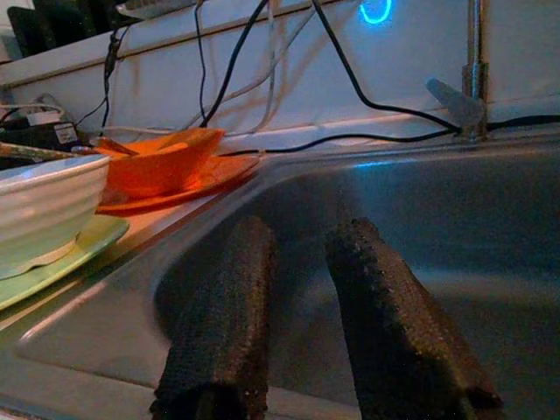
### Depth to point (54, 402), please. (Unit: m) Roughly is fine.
0.14m or so.

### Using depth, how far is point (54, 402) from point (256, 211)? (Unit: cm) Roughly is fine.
approx 28cm

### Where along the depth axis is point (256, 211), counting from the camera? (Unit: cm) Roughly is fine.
Estimated at 40cm.

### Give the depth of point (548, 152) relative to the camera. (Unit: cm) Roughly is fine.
Its depth is about 38cm.

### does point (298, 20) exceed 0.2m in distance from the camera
yep

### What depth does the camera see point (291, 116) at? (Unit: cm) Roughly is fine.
Around 57cm.

